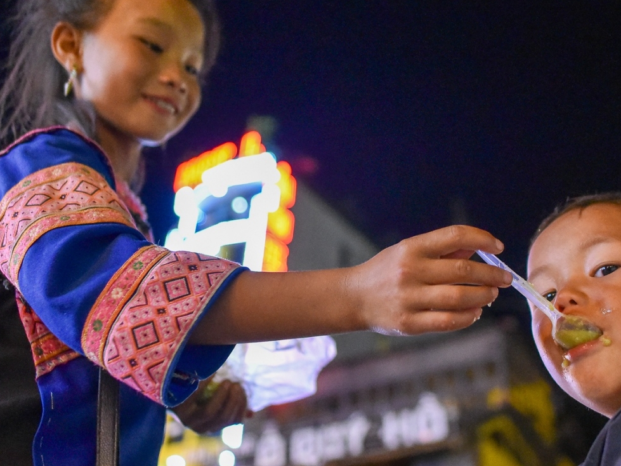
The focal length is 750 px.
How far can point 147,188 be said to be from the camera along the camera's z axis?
5.26 metres

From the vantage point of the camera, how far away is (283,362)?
1.79 metres

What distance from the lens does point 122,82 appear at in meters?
1.80

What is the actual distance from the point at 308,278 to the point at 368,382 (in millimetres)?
20719

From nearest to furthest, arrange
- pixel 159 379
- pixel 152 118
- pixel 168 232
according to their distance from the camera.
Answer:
pixel 159 379
pixel 152 118
pixel 168 232

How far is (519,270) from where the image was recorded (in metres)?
2.35

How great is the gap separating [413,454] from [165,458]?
278 inches

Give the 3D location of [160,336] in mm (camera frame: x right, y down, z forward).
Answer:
(-208, 145, 1080)

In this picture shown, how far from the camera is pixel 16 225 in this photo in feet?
4.26

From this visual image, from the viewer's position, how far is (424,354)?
68.5ft

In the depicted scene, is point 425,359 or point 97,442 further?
point 425,359

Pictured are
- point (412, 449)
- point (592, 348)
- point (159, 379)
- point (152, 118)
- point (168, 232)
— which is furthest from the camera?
point (412, 449)

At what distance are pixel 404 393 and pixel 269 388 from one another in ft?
63.9

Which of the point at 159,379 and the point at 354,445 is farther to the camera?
the point at 354,445

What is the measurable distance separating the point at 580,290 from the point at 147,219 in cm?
100

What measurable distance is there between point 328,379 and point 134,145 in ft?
68.2

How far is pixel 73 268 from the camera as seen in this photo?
1177mm

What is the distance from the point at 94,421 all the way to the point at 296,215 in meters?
18.9

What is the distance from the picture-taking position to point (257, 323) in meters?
1.10

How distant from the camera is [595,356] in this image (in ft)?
4.22

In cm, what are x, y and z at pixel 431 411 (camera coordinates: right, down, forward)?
(307, 450, 1881)

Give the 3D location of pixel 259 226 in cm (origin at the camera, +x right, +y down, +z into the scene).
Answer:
(-84, -10, 1292)

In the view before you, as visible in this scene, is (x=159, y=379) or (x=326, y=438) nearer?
(x=159, y=379)
